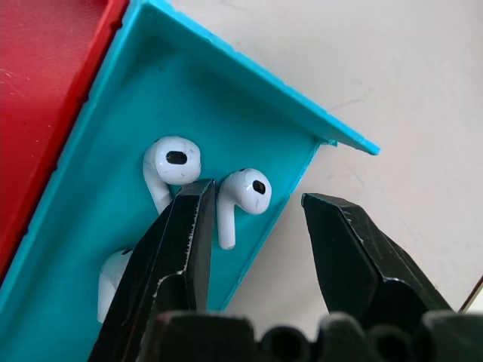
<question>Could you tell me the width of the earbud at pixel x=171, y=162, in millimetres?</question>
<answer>20 mm.</answer>
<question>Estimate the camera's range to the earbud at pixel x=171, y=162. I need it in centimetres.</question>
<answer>8.9 cm.</answer>
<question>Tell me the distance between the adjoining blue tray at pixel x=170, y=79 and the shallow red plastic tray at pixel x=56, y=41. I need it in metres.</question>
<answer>0.033 m.</answer>
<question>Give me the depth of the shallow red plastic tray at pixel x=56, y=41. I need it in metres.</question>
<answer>0.083 m.</answer>
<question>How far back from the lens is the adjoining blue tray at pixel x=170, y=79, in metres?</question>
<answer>0.091 m.</answer>
